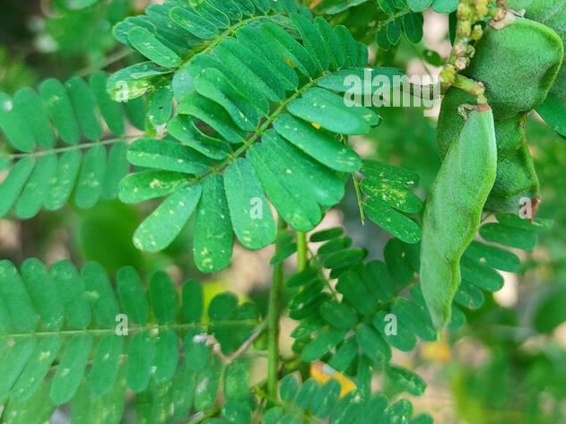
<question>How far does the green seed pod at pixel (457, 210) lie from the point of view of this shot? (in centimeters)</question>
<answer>23.5cm or so.</answer>
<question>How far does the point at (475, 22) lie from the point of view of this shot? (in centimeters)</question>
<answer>24.3cm or so.</answer>
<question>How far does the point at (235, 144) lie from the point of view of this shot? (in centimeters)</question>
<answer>24.1cm or so.</answer>
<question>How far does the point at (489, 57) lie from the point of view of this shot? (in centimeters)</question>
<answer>24.1cm or so.</answer>
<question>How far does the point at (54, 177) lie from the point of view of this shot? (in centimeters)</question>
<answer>29.9cm or so.</answer>
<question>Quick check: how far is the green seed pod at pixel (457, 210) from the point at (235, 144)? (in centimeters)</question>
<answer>Estimated: 4.2cm.</answer>
